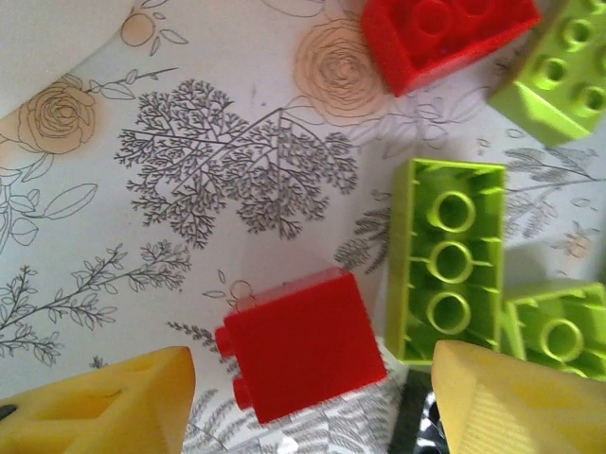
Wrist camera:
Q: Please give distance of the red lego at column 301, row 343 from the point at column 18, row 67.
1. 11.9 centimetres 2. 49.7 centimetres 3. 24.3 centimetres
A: 1. 11.9 centimetres
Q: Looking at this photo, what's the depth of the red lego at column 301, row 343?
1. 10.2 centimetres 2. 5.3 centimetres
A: 1. 10.2 centimetres
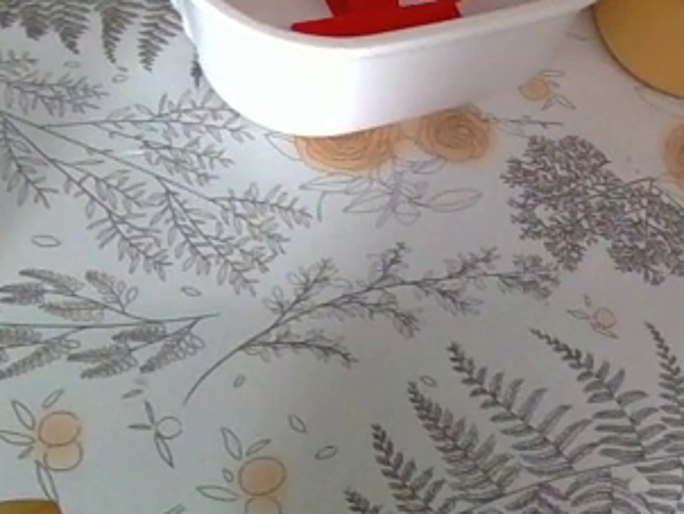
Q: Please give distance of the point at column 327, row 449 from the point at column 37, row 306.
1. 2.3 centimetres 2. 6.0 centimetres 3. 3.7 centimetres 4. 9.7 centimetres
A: 4. 9.7 centimetres
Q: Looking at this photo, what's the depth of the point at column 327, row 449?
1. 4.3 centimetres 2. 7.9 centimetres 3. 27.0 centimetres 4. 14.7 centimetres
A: 3. 27.0 centimetres
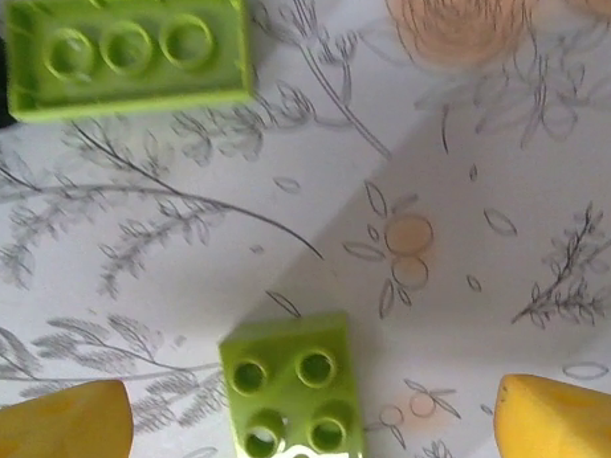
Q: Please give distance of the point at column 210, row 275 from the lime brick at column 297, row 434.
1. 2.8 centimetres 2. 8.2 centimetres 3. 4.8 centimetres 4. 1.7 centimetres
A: 3. 4.8 centimetres
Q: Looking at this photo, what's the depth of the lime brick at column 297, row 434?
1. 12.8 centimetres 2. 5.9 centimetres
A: 1. 12.8 centimetres
